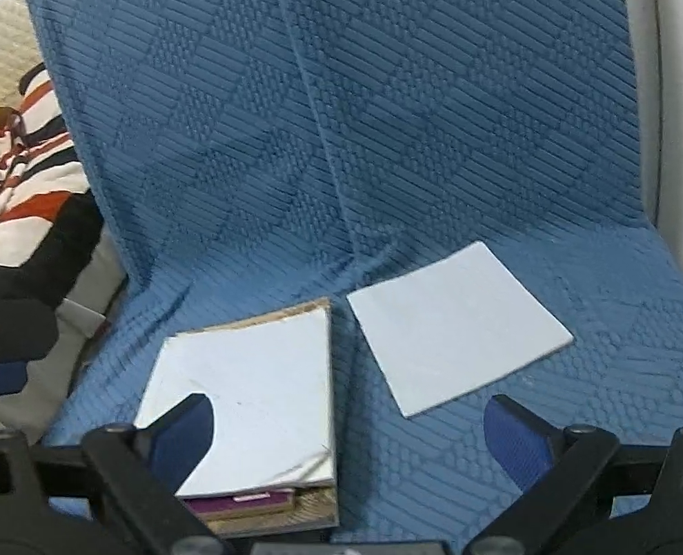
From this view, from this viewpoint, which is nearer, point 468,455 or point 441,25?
point 468,455

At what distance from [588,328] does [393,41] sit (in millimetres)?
350

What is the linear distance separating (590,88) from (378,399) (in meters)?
0.396

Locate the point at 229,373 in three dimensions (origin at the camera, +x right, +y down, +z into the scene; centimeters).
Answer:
(-10.7, 9.1, 48.7)

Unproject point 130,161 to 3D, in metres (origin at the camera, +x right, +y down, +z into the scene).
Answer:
(-0.289, -0.159, 0.662)

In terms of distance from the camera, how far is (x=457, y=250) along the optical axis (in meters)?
0.614

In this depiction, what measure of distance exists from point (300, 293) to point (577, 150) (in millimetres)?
371

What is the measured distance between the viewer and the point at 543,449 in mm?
98

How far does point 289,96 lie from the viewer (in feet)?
1.879

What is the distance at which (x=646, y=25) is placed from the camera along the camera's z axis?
50.2 cm

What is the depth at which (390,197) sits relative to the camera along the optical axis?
595mm

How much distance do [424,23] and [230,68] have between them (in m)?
0.230

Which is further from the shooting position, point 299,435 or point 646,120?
point 646,120

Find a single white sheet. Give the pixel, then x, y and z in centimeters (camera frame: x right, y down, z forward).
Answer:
(454, 326), at (11.5, 5.0, 52.0)

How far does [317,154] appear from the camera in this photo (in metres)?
0.604

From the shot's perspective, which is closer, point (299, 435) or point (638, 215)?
point (299, 435)

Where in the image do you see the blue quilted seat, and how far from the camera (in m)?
(650, 336), 0.431 m

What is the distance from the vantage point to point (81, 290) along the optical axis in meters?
0.690

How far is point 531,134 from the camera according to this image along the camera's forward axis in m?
0.537
